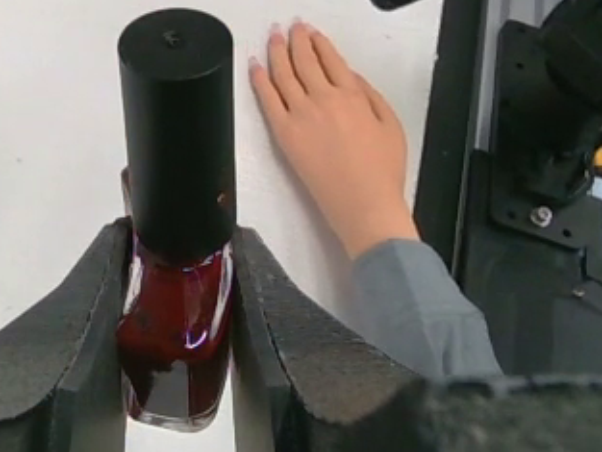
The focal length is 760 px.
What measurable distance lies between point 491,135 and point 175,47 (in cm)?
50.6

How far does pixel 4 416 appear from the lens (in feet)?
0.203

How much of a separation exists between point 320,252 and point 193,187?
1.282 feet

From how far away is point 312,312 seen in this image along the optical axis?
0.103m

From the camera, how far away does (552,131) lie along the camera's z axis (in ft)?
1.800

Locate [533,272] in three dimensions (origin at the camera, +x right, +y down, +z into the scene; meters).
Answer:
(0.151, 0.029, 0.530)

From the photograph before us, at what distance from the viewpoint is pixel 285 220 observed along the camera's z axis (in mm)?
498

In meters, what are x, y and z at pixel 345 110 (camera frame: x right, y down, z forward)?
(0.028, -0.077, 0.507)

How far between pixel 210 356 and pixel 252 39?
0.470 m

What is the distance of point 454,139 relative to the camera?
0.572m

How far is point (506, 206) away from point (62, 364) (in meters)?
0.491

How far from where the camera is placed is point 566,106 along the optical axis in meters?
0.531

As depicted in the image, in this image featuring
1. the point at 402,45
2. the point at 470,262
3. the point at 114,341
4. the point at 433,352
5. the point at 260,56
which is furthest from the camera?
the point at 402,45

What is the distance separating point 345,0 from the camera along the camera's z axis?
60.4 cm

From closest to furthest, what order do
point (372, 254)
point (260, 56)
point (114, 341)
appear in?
point (114, 341), point (372, 254), point (260, 56)

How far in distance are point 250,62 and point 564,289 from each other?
26.2 centimetres

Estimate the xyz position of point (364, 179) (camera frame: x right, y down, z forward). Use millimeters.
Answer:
(38, -29, 480)

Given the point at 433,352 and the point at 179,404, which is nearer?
the point at 179,404

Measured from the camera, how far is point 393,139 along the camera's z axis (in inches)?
20.06

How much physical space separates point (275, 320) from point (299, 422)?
0.116 feet

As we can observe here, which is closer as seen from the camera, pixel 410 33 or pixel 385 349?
pixel 385 349

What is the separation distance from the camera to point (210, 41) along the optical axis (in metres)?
0.095
